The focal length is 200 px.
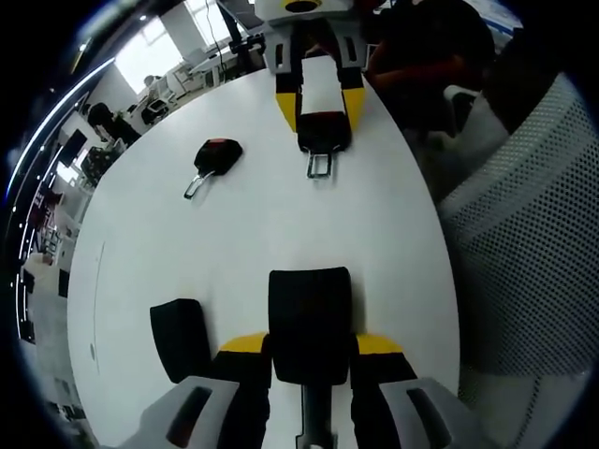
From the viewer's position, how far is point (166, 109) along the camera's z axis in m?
2.042

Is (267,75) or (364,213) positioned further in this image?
(267,75)

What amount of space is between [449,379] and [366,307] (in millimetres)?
95

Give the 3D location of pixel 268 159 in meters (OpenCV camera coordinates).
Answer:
(-0.044, -0.086, 0.201)

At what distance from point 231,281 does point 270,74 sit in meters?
0.439

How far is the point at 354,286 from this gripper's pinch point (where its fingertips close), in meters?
0.043

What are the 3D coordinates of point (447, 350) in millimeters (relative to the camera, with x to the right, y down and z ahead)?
(102, 82, 101)

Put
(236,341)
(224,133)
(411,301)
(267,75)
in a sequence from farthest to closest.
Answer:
(267,75) → (224,133) → (411,301) → (236,341)

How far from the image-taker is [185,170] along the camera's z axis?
234 millimetres

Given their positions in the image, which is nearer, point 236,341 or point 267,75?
point 236,341

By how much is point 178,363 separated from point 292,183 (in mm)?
191

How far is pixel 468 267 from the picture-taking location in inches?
4.74

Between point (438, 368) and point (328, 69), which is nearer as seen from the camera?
point (438, 368)

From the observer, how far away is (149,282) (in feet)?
0.577

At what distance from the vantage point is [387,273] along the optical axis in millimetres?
134

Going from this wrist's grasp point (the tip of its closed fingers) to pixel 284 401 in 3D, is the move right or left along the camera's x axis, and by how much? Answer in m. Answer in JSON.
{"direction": "left", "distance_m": 0.021}

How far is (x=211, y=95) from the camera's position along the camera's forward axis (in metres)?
0.353

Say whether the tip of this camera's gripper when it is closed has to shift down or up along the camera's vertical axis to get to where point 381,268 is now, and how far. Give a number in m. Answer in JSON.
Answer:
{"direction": "up", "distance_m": 0.036}

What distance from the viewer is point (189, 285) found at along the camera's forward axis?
0.163 m

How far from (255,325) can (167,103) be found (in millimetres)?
3711

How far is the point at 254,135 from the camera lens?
22.7 centimetres

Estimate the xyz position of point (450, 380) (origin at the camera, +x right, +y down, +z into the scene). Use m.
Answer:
(0.107, 0.107, 0.090)

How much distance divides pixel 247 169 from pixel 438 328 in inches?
9.16

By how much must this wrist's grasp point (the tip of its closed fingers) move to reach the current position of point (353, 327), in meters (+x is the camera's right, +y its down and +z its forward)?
(0.027, 0.004, 0.010)

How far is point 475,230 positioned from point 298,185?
15.9cm

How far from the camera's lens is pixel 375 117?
198mm

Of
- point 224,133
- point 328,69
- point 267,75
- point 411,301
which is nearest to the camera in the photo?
point 411,301
